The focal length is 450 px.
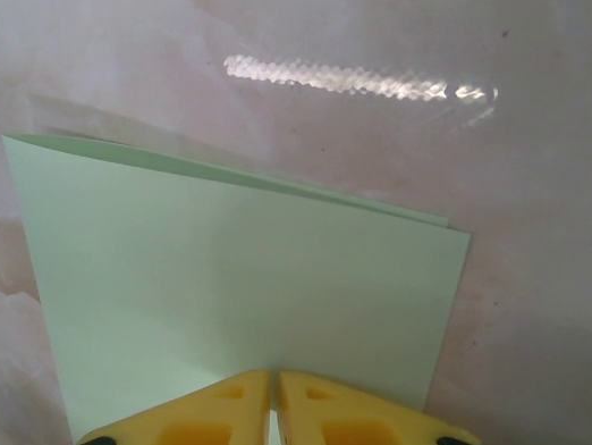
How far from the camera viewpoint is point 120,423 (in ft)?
0.219

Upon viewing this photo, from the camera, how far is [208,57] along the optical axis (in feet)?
0.247

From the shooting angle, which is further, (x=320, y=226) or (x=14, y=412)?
(x=14, y=412)

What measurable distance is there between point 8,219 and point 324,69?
0.101m

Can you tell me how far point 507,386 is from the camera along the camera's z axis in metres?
0.070

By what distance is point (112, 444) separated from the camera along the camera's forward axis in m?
0.061

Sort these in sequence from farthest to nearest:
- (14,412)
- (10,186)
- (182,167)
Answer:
(14,412), (10,186), (182,167)

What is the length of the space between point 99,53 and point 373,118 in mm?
57

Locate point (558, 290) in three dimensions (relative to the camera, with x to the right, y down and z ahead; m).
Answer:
(0.036, 0.009, 0.062)

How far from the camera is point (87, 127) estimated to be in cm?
9.4

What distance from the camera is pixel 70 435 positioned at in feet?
0.461

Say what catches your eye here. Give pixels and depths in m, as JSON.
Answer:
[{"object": "desk", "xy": [366, 13], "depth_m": 0.062}, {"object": "sheet", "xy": [243, 274], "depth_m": 0.087}]

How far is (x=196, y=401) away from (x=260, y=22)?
0.206 ft

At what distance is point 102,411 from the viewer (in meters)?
0.127

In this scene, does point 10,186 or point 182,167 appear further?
point 10,186

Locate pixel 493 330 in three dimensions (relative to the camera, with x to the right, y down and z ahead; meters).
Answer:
(0.030, 0.016, 0.068)

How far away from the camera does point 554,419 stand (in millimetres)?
68

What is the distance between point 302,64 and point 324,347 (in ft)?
0.166
